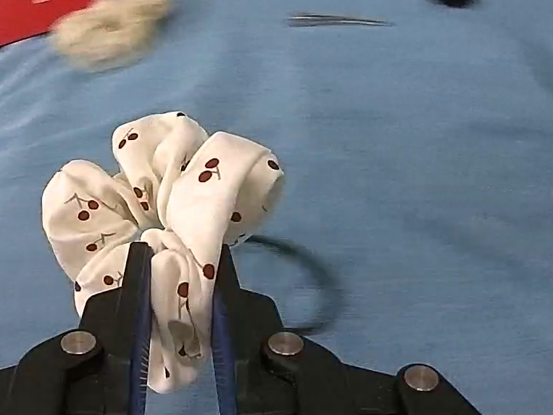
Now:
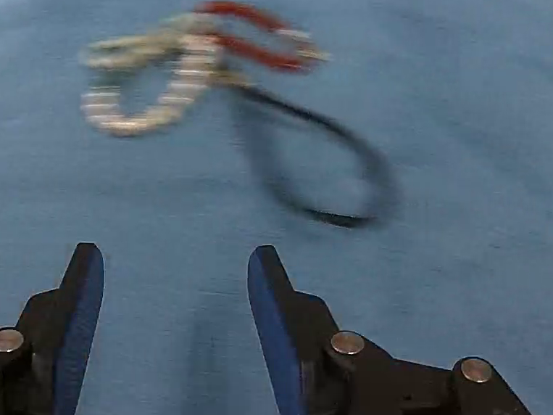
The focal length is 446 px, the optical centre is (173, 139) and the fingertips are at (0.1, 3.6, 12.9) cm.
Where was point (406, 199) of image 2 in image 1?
[356, 299]
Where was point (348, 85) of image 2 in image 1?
[294, 202]
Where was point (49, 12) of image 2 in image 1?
[33, 168]
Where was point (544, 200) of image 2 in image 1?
[500, 266]
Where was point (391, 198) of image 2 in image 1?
[341, 301]
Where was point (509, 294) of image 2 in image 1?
[468, 362]
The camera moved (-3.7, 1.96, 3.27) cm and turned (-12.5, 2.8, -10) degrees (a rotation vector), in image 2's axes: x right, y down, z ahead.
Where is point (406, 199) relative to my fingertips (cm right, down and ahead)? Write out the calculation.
In image 1: (356, 299)
Lens distortion: too large to triangulate
Depth by eye ≈ 18.3 cm
Right of the camera ≈ 10.6 cm
Down from the camera ≈ 2.8 cm
From the fingertips = (right, down, depth) - fingertips = (10.6, 2.8, 18.3) - (0.1, 3.6, 12.9) = (10.5, -0.8, 5.4) cm
Would closing now pinch that exact spot? no
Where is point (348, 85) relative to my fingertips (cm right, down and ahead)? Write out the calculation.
In image 1: (294, 202)
Lens distortion: too large to triangulate
Depth by eye ≈ 22.2 cm
Right of the camera ≈ 9.2 cm
Down from the camera ≈ -2.8 cm
From the fingertips = (right, down, depth) - fingertips = (9.2, -2.8, 22.2) - (0.1, 3.6, 12.9) = (9.1, -6.4, 9.3) cm
Would closing now pinch that exact spot? no
